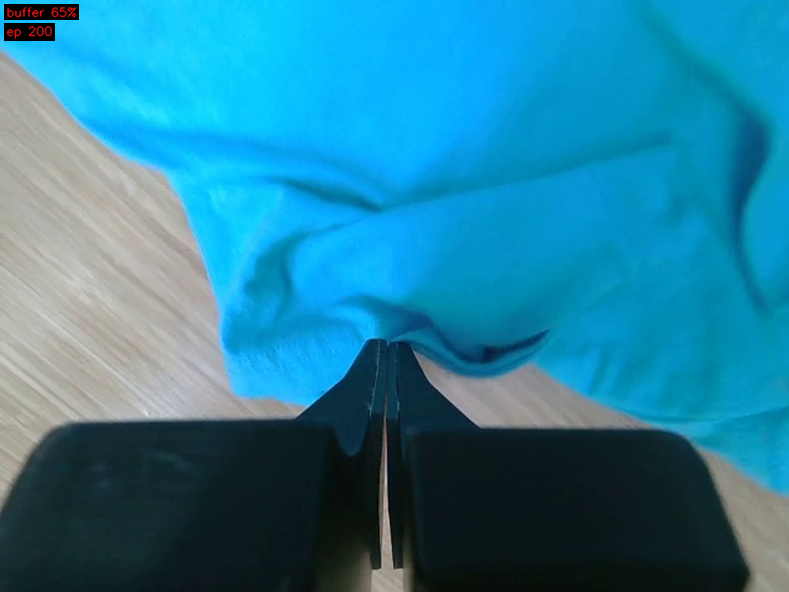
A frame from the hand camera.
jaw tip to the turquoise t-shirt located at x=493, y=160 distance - 0.067 m
